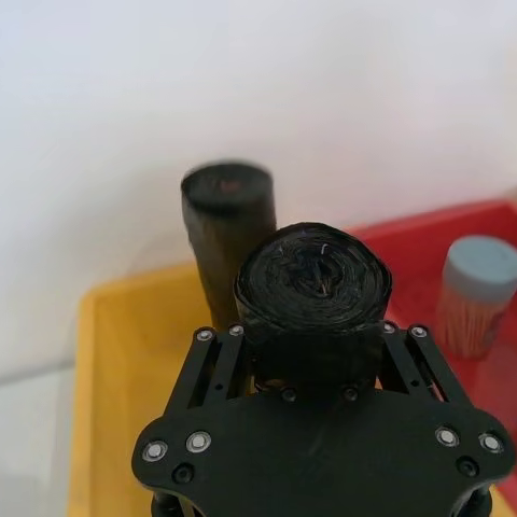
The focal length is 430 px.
### the blue-grey-lidded jar how wide
Answer in a sentence.
Edge to edge, the blue-grey-lidded jar spans 46 mm.

### The blue-grey-lidded jar: how long? Answer in a sentence.
Taking its longest dimension, the blue-grey-lidded jar measures about 96 mm.

